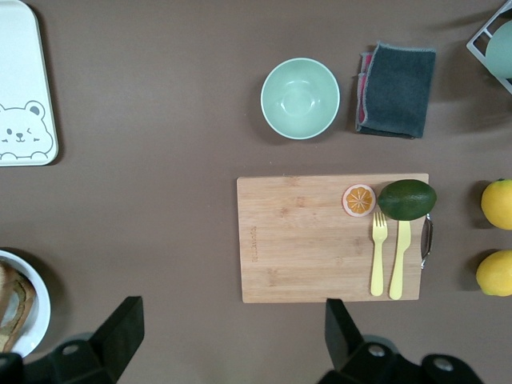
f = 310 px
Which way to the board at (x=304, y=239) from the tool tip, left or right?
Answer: right
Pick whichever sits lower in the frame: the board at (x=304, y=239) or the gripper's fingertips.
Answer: the gripper's fingertips
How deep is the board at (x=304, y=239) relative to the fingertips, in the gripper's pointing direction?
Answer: roughly 39.0 cm
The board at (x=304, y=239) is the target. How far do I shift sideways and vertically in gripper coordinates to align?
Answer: right by 9.8 cm, down by 6.9 cm
